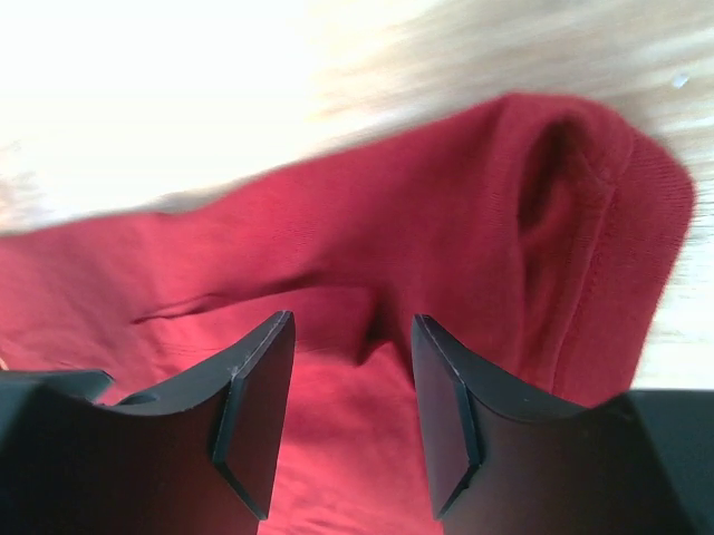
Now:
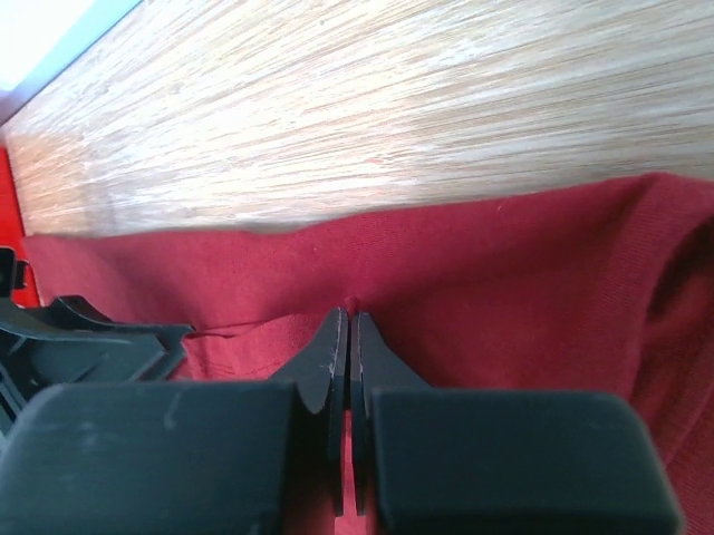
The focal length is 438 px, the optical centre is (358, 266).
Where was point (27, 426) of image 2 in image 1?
on the gripper
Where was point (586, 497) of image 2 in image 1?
on the gripper
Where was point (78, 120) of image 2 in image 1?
out of view
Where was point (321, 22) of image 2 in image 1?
out of view
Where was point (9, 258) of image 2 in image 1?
out of view
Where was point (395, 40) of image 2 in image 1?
out of view
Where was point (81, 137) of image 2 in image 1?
out of view
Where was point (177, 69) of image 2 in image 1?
out of view
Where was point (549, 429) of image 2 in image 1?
on the gripper
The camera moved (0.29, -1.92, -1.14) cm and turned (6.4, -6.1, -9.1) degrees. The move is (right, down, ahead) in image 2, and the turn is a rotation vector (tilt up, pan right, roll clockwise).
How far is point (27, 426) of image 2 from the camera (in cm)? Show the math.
In image 1: it moves with the camera, so can't triangulate
Estimated depth ~ 3.3 cm
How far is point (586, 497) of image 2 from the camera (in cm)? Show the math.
In image 1: it moves with the camera, so can't triangulate
Estimated depth ~ 3.0 cm
